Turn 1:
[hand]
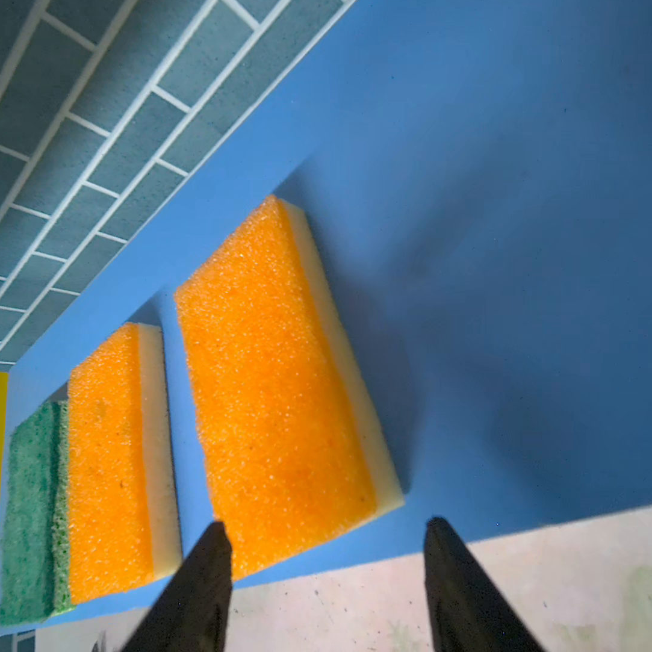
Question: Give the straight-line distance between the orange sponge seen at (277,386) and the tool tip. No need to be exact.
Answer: 0.06 m

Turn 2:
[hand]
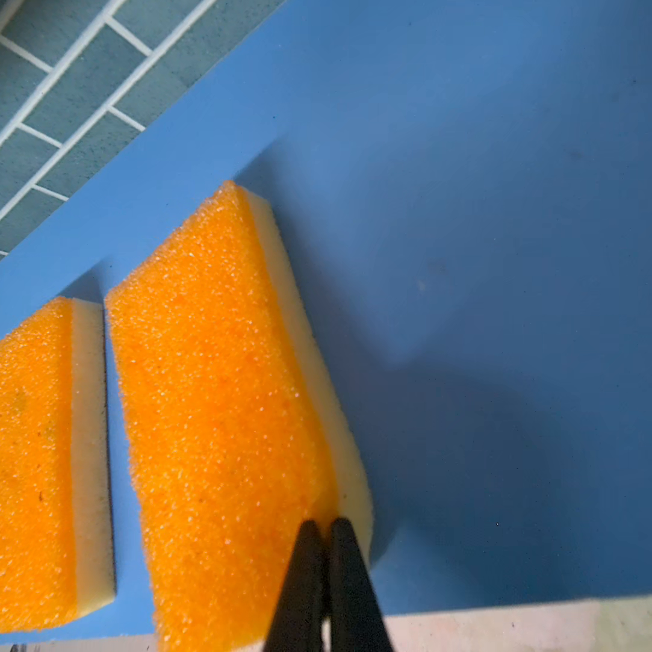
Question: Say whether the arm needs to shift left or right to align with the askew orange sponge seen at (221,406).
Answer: left

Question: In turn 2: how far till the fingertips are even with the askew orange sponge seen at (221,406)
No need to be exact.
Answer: 0.03 m

